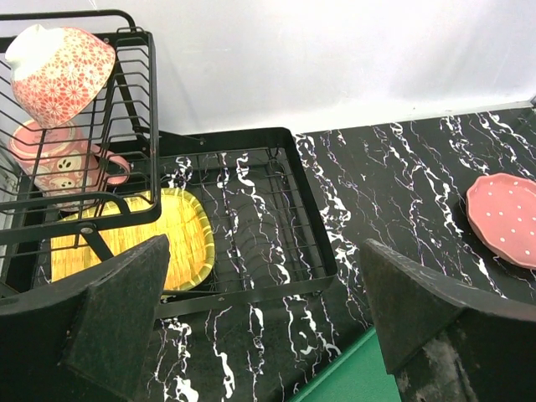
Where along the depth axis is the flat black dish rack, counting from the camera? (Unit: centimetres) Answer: 53.5
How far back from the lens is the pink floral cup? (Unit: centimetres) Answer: 31.2
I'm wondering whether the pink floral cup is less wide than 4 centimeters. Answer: No.
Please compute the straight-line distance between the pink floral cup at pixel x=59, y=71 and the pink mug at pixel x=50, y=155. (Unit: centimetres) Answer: 12.9
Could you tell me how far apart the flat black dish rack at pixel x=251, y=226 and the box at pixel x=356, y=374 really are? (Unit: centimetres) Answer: 27.0
